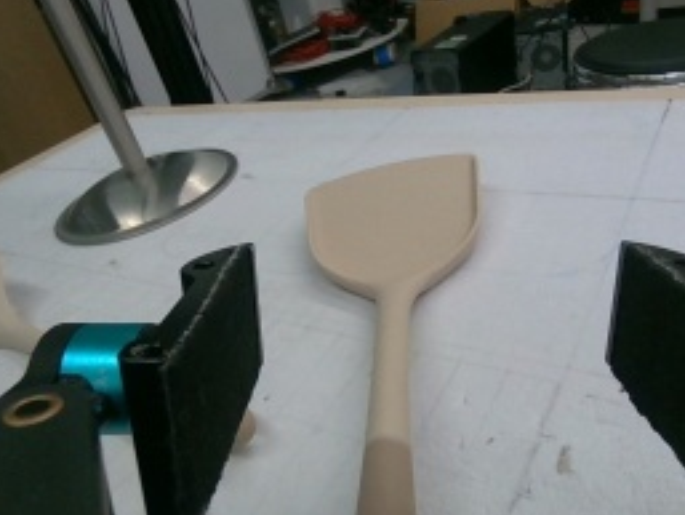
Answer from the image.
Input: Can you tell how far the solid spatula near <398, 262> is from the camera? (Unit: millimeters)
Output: 280 millimeters
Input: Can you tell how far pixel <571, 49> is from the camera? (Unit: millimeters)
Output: 1763 millimeters
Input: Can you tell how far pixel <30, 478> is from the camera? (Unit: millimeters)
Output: 55 millimeters
